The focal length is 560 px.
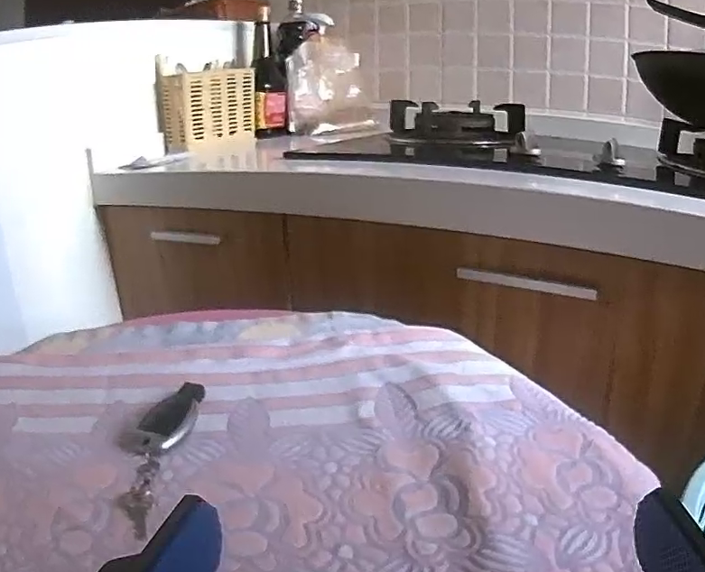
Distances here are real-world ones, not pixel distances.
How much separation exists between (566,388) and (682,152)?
403mm

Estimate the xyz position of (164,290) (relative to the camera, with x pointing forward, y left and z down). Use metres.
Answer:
(0.828, 0.291, 0.001)

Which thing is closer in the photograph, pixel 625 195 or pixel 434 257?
pixel 625 195

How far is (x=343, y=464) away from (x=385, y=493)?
0.117 feet

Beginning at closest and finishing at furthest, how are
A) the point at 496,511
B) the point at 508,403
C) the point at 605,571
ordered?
the point at 605,571
the point at 496,511
the point at 508,403

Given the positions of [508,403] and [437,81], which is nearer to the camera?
[508,403]

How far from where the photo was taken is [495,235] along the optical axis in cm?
51.8

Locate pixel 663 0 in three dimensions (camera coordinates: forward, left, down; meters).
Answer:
(0.795, -0.531, -0.539)

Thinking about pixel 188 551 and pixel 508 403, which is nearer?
pixel 188 551

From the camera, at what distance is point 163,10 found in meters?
1.18

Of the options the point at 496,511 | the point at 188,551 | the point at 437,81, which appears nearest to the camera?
the point at 188,551

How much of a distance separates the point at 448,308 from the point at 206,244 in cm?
34.9

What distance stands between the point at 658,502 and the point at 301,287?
0.60 m

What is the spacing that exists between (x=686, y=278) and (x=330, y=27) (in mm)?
966

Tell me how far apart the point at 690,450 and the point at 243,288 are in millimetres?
579

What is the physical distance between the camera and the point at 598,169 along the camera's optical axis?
54.8 centimetres

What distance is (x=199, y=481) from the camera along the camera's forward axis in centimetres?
30.2

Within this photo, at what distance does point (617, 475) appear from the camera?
0.29 metres

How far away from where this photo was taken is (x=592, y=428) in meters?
0.33

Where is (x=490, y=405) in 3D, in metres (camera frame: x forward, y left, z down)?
(0.354, -0.091, 0.079)

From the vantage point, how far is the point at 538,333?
536 millimetres

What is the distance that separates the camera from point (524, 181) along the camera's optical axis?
515 mm

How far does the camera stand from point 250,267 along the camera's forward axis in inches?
28.10
